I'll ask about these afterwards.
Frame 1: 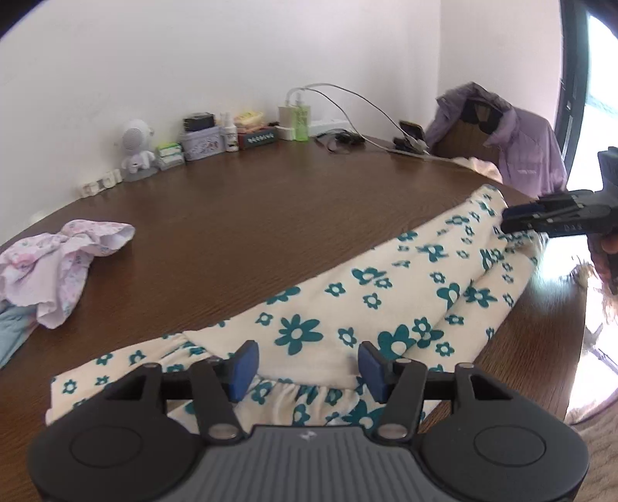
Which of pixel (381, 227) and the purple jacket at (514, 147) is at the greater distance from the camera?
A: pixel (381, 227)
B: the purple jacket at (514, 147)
B

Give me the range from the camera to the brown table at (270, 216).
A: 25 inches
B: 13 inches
B

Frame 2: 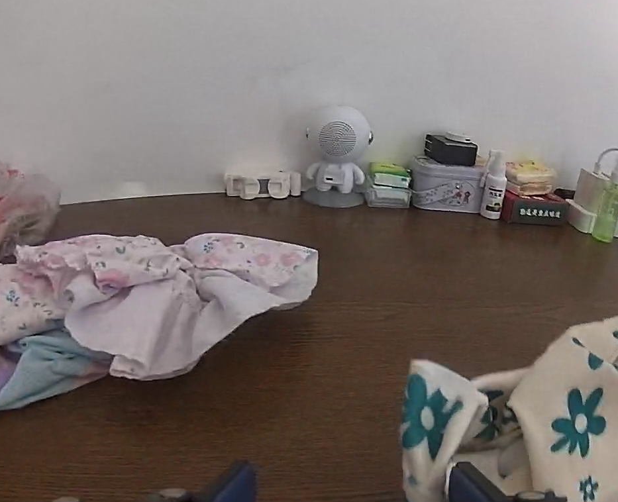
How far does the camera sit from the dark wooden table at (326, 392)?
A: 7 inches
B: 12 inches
B

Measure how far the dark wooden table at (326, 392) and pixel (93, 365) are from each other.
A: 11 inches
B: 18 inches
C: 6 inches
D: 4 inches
C

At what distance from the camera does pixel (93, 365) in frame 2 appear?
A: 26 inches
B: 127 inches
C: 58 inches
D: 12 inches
D

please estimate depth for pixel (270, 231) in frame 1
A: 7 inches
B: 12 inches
B

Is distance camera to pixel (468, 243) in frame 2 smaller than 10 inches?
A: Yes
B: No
B

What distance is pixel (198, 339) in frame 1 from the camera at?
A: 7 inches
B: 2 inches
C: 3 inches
A

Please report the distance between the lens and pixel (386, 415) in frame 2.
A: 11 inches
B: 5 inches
A

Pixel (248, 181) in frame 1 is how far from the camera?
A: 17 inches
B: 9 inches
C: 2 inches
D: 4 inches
A

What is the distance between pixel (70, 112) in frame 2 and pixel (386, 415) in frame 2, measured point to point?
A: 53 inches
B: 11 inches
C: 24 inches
C

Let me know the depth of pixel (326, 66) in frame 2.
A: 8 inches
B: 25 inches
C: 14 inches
B

